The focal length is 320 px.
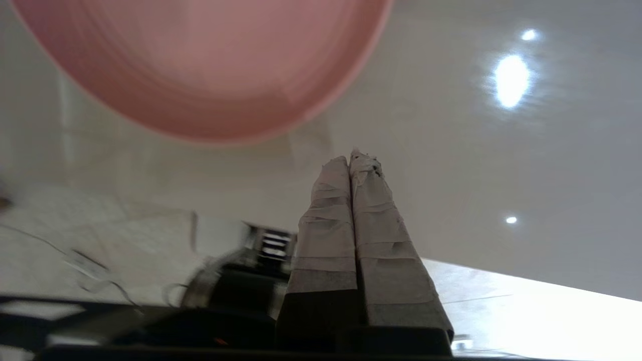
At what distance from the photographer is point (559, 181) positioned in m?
0.197

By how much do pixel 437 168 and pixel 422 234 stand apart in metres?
0.048

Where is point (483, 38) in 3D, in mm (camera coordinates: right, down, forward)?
(83, -74, 166)

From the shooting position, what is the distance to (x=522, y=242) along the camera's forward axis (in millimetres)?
216

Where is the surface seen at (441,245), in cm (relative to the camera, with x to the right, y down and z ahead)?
(8.1, 4.4, 22.0)

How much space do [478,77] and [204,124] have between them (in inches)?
6.14

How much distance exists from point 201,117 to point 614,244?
10.95 inches

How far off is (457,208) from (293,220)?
4.23 inches

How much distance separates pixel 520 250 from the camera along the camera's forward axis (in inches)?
8.59

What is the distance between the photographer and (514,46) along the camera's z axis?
0.167 metres

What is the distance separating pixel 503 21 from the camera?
162 mm

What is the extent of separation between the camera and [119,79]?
17.9 centimetres

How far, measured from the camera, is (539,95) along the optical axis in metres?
0.176

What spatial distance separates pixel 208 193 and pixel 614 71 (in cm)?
24.3

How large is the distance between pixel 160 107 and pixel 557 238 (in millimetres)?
265

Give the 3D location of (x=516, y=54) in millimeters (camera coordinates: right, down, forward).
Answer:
(102, -67, 168)

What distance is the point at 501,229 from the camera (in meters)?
0.212

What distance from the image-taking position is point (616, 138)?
0.184 m
